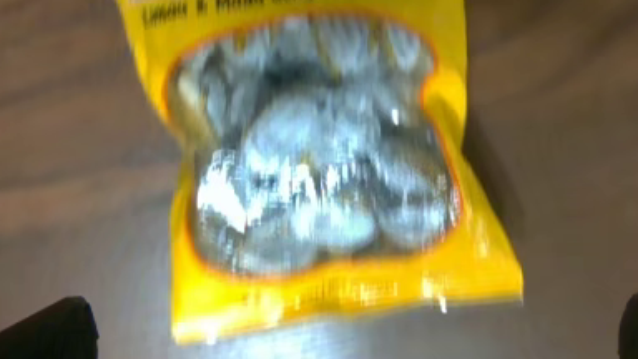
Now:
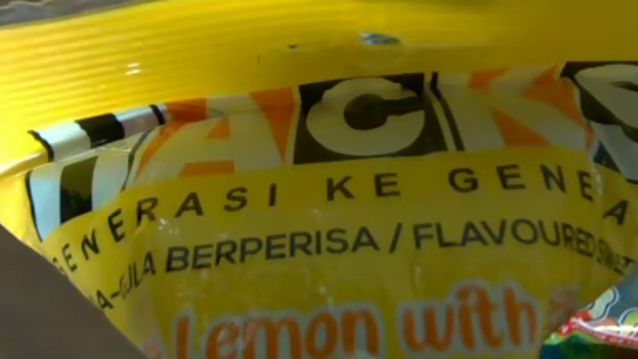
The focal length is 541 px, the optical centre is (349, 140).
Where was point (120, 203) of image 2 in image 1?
moved
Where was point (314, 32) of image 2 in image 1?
out of view
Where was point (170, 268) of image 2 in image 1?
moved
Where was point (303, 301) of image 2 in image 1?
moved
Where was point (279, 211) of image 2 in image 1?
moved
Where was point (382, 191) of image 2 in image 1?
moved
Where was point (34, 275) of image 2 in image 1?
out of view
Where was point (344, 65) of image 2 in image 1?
out of view
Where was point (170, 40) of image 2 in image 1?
out of view
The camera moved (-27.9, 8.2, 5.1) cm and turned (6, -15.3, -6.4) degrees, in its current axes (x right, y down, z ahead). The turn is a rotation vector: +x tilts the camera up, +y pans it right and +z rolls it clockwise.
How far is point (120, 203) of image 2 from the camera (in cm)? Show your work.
In image 1: it moved, so can't triangulate
Depth by eye ≈ 8.2 cm
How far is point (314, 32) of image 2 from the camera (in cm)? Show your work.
In image 1: out of view, so can't triangulate
Depth by eye ≈ 8.4 cm
